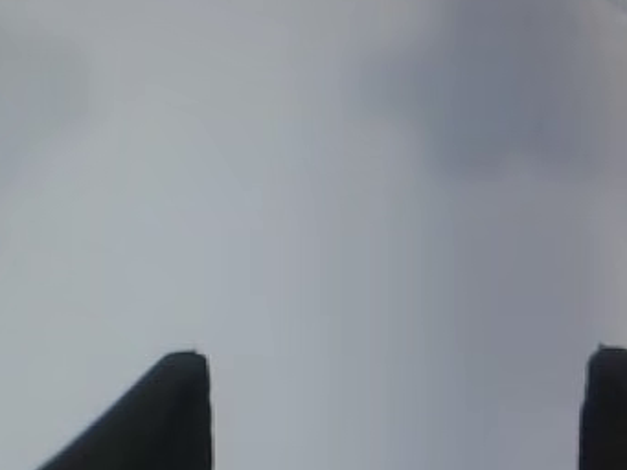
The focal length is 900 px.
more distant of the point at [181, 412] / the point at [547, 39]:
the point at [547, 39]
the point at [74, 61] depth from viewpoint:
28.8 centimetres
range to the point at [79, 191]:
28.7 centimetres
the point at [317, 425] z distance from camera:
28.8 centimetres
